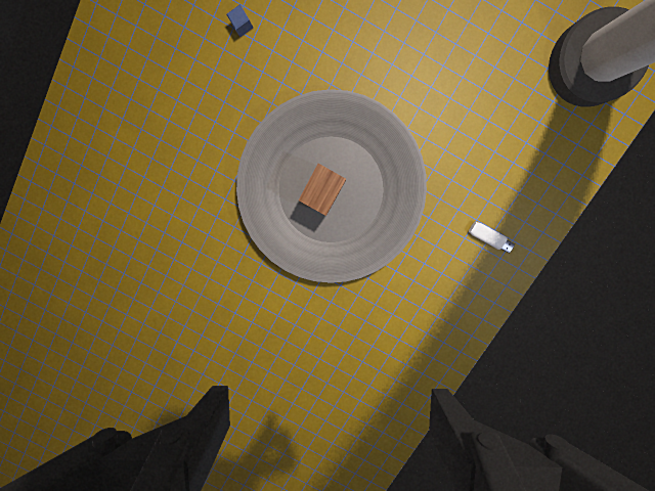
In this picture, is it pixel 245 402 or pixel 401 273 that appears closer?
pixel 401 273

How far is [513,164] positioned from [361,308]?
243mm

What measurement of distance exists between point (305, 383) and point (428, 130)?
0.348m

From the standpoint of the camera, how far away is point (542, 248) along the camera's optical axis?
366 mm

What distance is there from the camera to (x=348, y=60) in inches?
13.53

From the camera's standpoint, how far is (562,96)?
0.336 metres

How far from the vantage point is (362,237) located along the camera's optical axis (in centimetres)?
36.8

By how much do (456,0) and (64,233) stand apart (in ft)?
1.749

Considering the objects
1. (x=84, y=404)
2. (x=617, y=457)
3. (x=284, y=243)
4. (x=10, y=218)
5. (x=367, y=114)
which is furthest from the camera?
(x=617, y=457)

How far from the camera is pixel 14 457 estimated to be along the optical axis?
1.478ft

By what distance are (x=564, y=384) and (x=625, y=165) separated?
734mm

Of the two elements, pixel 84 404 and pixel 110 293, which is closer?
pixel 110 293

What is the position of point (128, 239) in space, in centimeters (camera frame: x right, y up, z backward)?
(-25.0, 0.7, -38.9)

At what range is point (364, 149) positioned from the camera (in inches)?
13.94

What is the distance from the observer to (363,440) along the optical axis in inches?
16.45

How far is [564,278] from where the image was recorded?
1004 mm

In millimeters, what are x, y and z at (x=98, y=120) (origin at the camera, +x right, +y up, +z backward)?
(-271, 149, -368)
